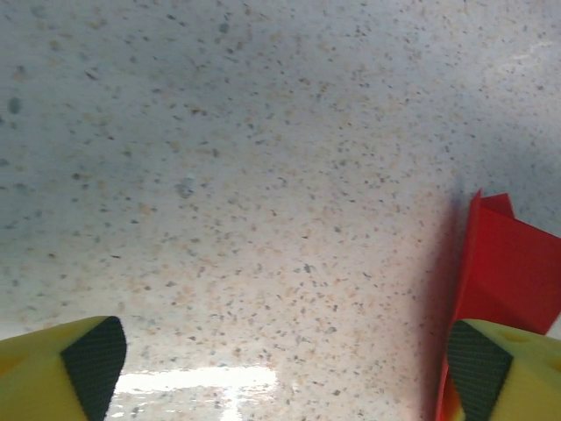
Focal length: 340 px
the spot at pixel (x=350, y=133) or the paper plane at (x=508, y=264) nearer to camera The spot at pixel (x=350, y=133)
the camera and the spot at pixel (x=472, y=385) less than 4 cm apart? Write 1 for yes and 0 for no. 0
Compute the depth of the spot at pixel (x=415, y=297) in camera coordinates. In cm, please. 21.2 cm
